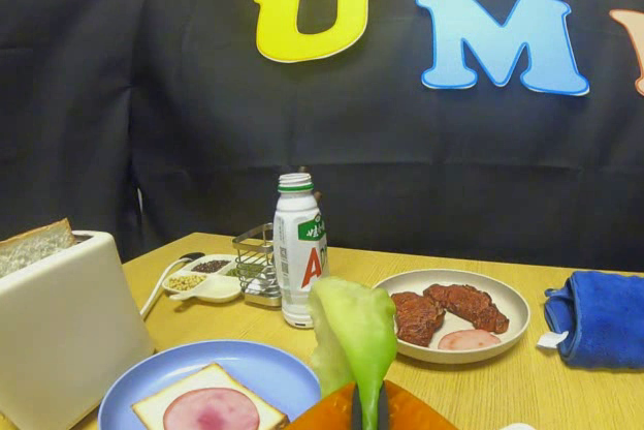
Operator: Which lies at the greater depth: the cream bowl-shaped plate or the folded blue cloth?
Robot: the cream bowl-shaped plate
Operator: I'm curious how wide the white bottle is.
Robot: 6.2 centimetres
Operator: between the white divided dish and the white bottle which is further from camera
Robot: the white divided dish
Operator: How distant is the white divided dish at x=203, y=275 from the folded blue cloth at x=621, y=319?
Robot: 60.7 centimetres
